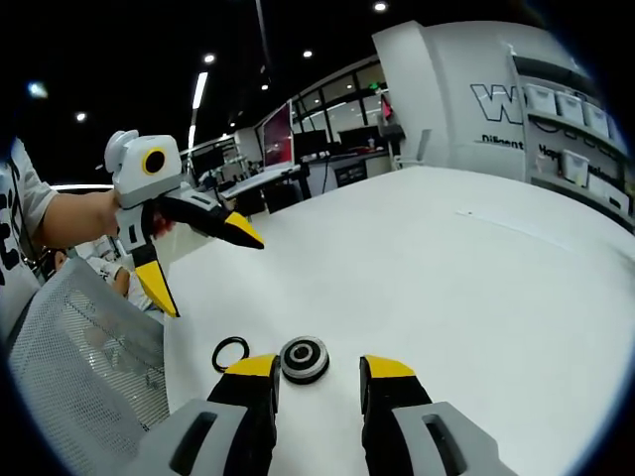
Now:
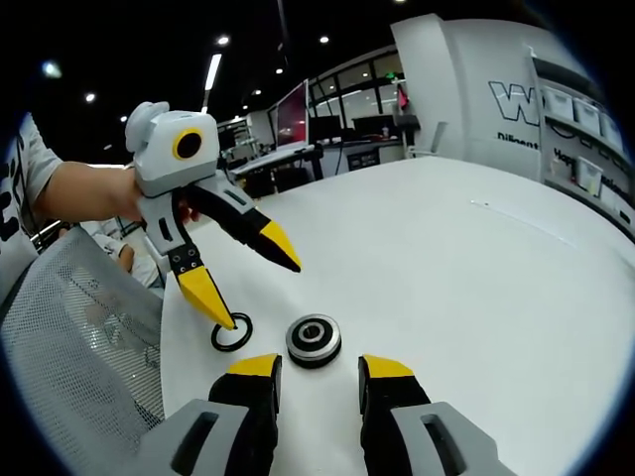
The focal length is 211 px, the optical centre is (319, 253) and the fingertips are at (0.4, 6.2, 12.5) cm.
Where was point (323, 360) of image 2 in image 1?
[313, 377]
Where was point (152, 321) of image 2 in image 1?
[152, 345]
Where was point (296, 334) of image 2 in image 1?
[287, 355]
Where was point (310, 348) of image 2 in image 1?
[300, 367]
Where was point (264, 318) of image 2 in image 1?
[260, 337]
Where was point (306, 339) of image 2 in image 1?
[296, 359]
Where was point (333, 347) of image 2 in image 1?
[322, 365]
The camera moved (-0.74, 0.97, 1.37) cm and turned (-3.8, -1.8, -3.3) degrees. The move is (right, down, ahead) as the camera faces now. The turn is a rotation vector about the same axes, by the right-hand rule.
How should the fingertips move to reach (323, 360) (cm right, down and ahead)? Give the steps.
In image 1: (313, 377)
Lens distortion: large, but it mostly cancels out here
Corrected for the turn = (313, 377) rotated by (3.8, 1.8, 3.3) degrees = (313, 358)
Disparity in x = 313 - 323 = -10 px
Pixels from centre = 313 - 319 = -6 px
Depth = (focal length × move right - pixels from centre × move ahead) / disparity = (211 × (-0.74) - (-6) × 1.37) / (-10) = (-156.14 - (-8.22)) / (-10) = -147.92 / (-10) = 14.8 cm
Right of the camera ≈ 0.3 cm
Down from the camera ≈ 8.3 cm
Offset = (right, down, depth) - fingertips = (0.3, 8.3, 14.8) - (0.4, 6.2, 12.5) = (-0.1, 2.1, 2.3) cm
Between the fingers? no
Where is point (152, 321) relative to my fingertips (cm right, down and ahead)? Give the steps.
In image 1: (152, 345)
Lens distortion: too large to triangulate
Estimated depth ≈ 21.0 cm
Right of the camera ≈ -22.8 cm
Down from the camera ≈ 9.4 cm
Offset = (right, down, depth) - fingertips = (-22.8, 9.4, 21.0) - (0.4, 6.2, 12.5) = (-23.2, 3.2, 8.5) cm
Between the fingers? no
